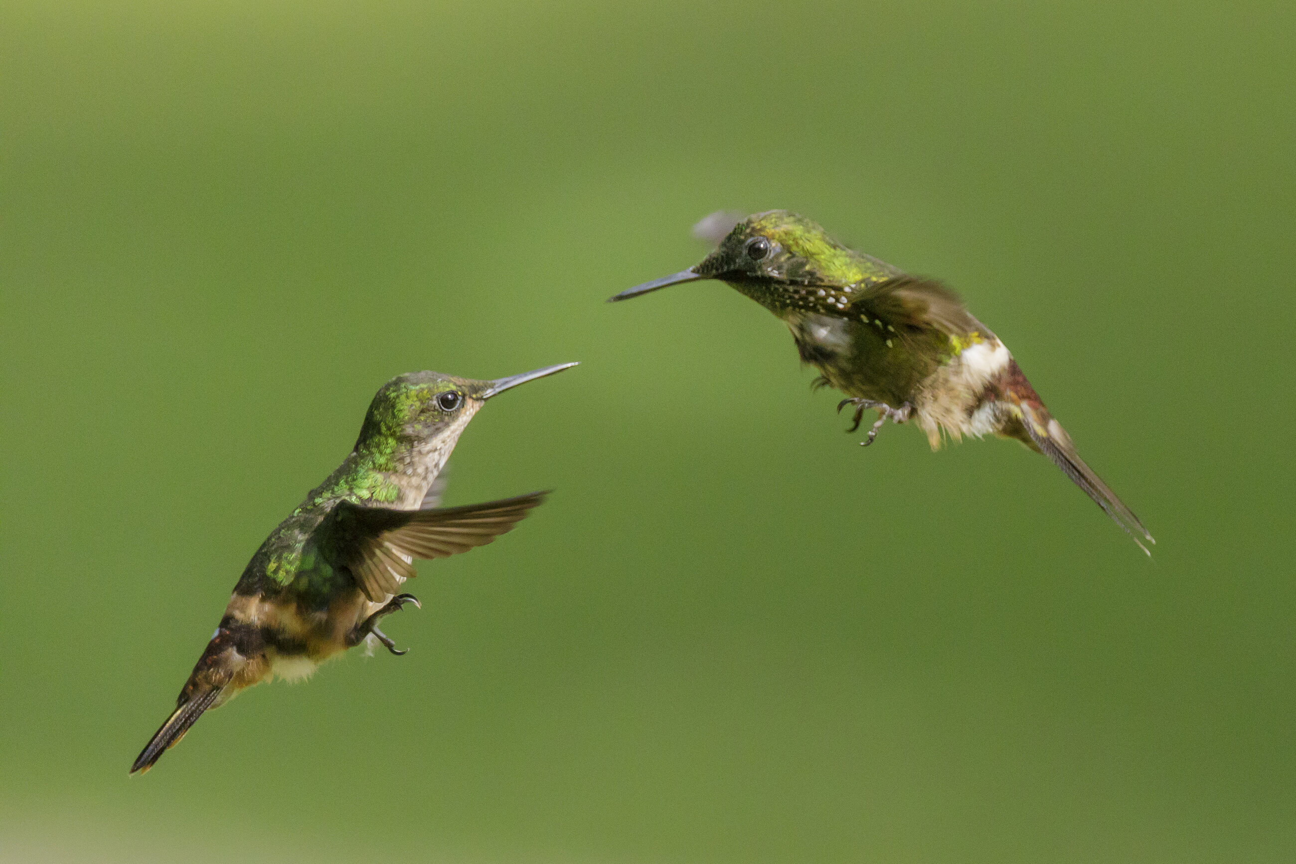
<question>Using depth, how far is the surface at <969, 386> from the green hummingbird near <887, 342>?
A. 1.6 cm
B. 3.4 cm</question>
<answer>A</answer>
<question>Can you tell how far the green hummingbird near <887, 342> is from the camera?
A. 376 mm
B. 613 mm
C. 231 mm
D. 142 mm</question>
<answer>C</answer>
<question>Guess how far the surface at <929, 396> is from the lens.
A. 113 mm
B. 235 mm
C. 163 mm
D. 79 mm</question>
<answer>B</answer>
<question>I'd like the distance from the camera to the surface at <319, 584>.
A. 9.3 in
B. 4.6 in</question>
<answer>A</answer>
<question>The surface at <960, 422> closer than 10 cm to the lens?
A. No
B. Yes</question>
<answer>A</answer>
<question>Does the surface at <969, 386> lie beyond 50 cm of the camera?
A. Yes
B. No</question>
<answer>B</answer>
